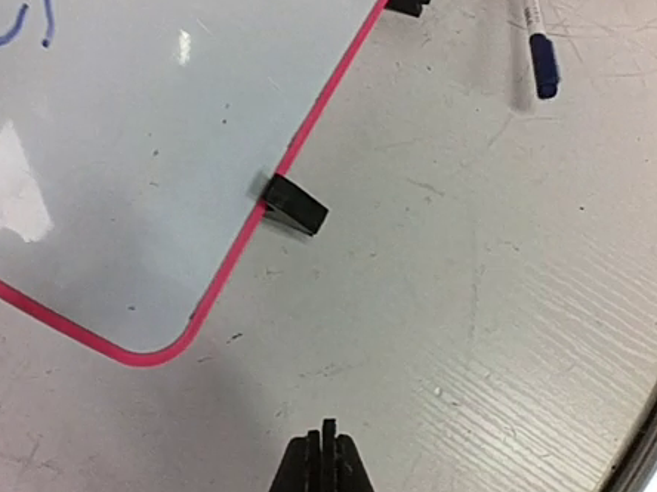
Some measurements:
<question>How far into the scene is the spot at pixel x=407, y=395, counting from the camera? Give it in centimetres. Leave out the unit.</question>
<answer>22.1</answer>
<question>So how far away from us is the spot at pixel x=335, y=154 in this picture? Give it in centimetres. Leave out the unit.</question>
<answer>26.0</answer>
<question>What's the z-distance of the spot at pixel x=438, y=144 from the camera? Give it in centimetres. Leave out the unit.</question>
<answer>25.7</answer>
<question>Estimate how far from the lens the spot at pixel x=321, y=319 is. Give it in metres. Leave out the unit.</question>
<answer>0.235</answer>
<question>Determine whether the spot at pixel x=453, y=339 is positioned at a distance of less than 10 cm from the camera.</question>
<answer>no</answer>
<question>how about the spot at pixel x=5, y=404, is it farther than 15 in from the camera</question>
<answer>no</answer>
